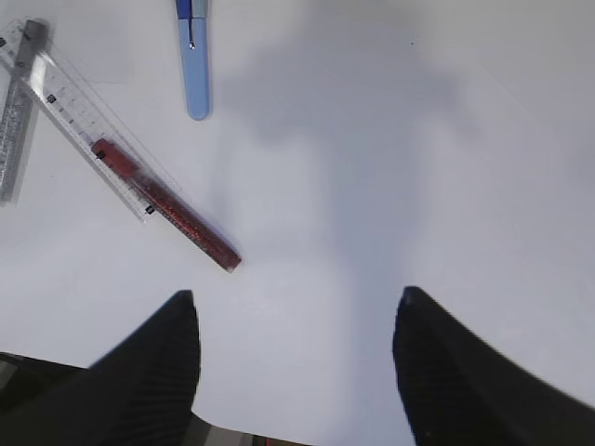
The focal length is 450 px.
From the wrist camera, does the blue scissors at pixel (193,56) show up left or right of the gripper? Left.
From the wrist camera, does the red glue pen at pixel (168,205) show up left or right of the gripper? Left.
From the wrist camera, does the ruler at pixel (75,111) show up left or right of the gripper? Left.
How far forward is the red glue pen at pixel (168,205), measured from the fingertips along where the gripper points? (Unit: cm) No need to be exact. 20 centimetres.
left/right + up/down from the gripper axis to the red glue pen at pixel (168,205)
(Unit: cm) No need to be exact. Left by 9 centimetres; down by 6 centimetres.
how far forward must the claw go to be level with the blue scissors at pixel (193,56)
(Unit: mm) 235 millimetres.
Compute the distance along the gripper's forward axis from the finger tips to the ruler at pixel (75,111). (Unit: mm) 226 millimetres.
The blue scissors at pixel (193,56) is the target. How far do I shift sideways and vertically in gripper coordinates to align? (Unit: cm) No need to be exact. Left by 7 centimetres; up by 4 centimetres.
